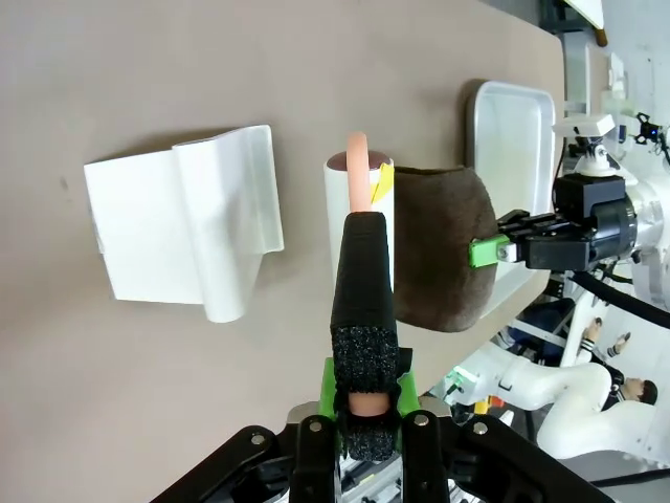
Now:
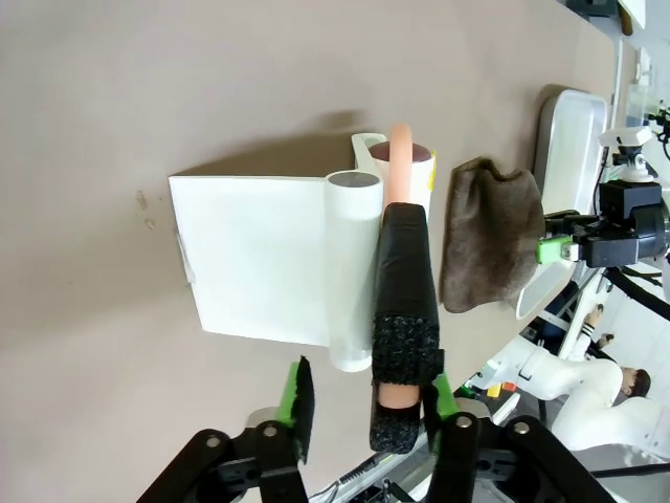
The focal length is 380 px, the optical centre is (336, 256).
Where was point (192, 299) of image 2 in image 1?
[104, 269]
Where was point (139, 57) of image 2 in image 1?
[61, 77]
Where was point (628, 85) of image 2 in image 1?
[601, 92]
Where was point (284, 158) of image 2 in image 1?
hidden
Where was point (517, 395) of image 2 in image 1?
[510, 412]
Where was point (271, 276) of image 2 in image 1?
[154, 238]
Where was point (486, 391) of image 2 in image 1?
[472, 408]
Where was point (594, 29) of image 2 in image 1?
[530, 26]
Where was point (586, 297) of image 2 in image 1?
[581, 311]
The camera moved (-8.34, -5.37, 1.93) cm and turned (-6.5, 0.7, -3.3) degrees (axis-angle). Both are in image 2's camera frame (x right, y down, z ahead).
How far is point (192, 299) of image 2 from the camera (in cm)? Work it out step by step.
Match in image 1: (104, 269)
Lens distortion: too large to triangulate
Depth by eye ≈ 22.3 cm
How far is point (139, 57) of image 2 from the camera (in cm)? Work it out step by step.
Match in image 1: (61, 77)
Lens distortion: too large to triangulate
Depth by eye ≈ 15.0 cm
